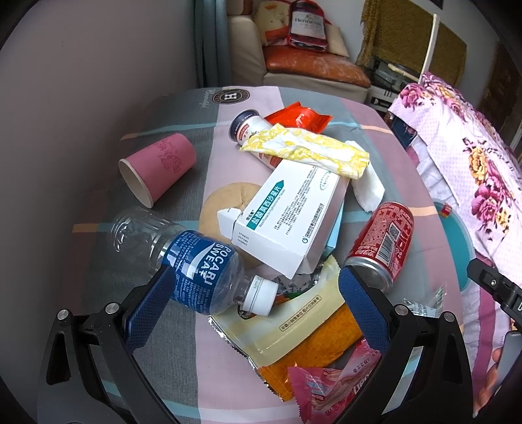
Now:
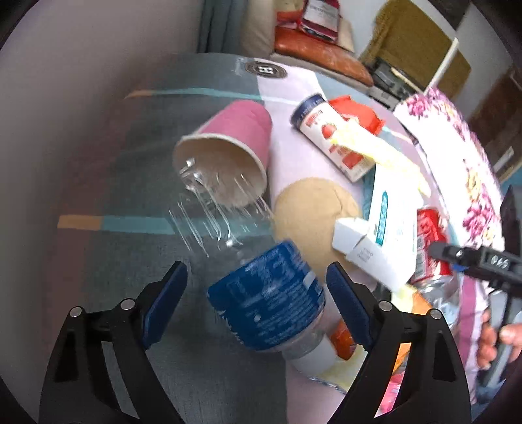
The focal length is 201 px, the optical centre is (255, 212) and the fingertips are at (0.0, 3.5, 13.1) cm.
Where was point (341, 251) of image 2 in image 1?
[227, 237]
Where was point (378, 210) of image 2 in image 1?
[263, 198]
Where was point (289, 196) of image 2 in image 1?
[207, 200]
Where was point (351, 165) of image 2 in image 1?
[276, 165]
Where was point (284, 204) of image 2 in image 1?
[205, 207]
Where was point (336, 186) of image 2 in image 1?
[248, 186]
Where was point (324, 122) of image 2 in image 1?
[250, 134]
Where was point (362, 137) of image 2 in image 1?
[277, 138]
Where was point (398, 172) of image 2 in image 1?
[311, 161]
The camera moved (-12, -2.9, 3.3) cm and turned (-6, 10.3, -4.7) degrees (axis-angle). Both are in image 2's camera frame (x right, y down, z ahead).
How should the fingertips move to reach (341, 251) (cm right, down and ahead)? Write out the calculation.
In image 1: (227, 237)
Lens distortion: small
Without the rotation = (227, 237) rotated by (6, -10.3, 4.7) degrees = (188, 212)
Parallax in x = 188 - 341 = -153 px
Pixels from centre = 188 - 255 = -67 px
Depth = (focal length · move right - pixels from centre · move ahead) / parallax = (201 · (-12) - (-67) · 3.3) / (-153) = (-2412 - (-221.1)) / (-153) = -2190.9 / (-153) = 14.3 cm
Right of the camera ≈ 6.6 cm
Down from the camera ≈ 3.0 cm
Offset = (right, down, depth) - fingertips = (6.6, 3.0, 14.3) - (0.0, 3.5, 13.1) = (6.6, -0.5, 1.2) cm
Between the fingers? no
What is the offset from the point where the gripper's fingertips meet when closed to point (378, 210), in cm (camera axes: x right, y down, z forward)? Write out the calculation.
In image 1: (263, 198)
Lens distortion: too large to triangulate
Estimated depth ≈ 13.6 cm
Right of the camera ≈ 9.7 cm
Down from the camera ≈ -0.2 cm
Offset = (right, down, depth) - fingertips = (9.7, -0.2, 13.6) - (0.0, 3.5, 13.1) = (9.7, -3.7, 0.5) cm
Between the fingers? no
